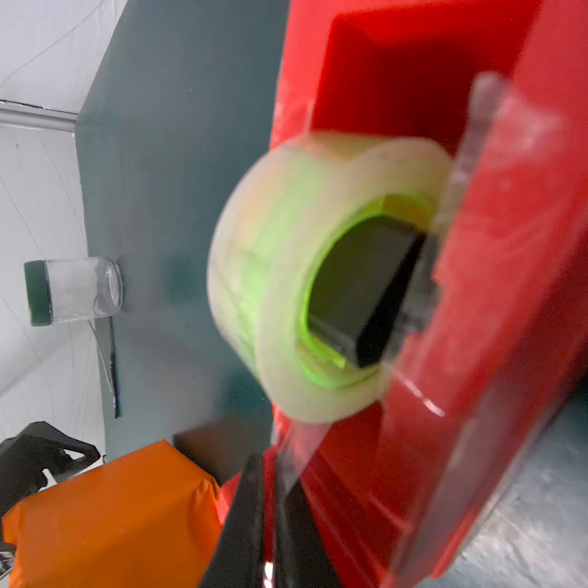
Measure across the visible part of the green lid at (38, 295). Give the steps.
Physical size ~ 8.0 cm
Endpoints: (34, 261), (43, 325)
Size in pixels = sqrt((43 - 34)**2 + (325 - 261)**2) = 65 px
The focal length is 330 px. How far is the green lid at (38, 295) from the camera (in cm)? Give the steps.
Distance = focal length * physical size / size in pixels = 330 * 8.0 / 65 = 40.6 cm
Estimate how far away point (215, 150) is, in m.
0.233
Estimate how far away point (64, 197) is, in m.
0.730
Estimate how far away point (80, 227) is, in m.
0.751
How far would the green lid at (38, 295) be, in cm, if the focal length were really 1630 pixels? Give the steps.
Distance = focal length * physical size / size in pixels = 1630 * 8.0 / 65 = 200.6 cm
